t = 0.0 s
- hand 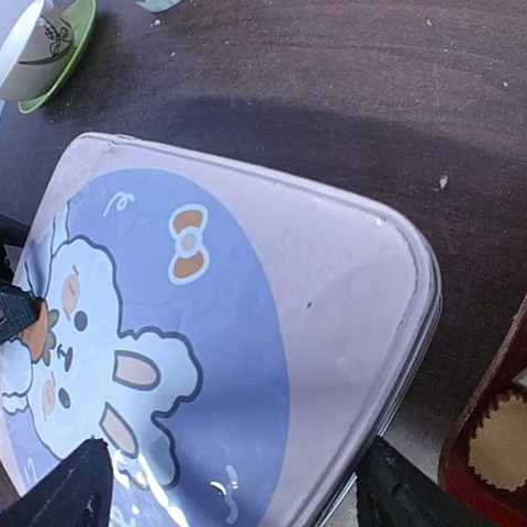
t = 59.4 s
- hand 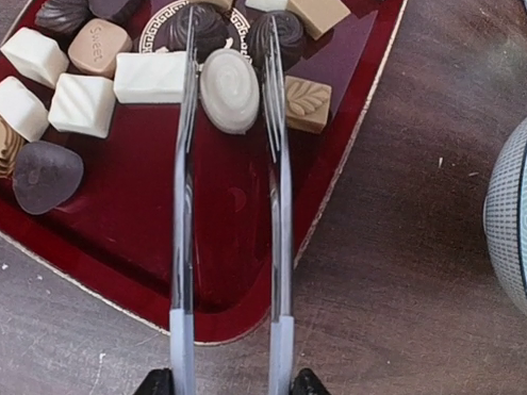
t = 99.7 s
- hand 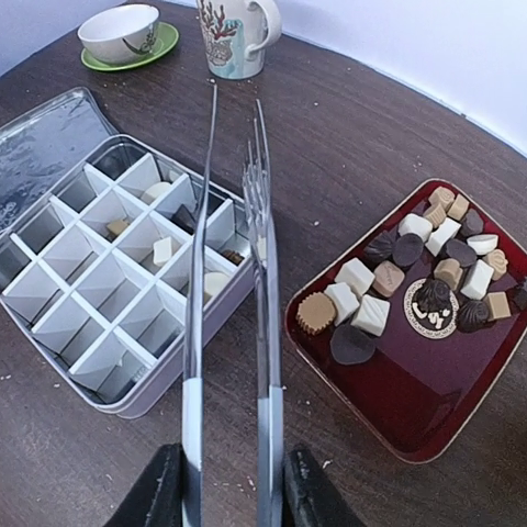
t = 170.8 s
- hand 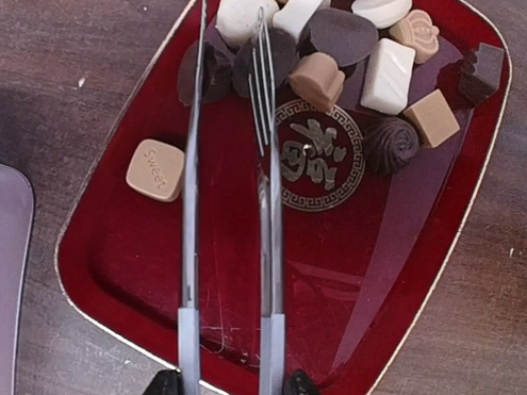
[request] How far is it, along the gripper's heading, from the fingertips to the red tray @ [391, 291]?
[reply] 2.8 inches.
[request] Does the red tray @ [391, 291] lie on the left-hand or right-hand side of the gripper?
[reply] Right.
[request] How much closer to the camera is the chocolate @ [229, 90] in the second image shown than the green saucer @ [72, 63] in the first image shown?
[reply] 6.2 inches.
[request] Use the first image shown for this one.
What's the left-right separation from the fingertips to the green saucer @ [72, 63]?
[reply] Left by 5.9 inches.
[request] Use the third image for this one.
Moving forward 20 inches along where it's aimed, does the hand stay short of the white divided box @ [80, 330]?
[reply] No.
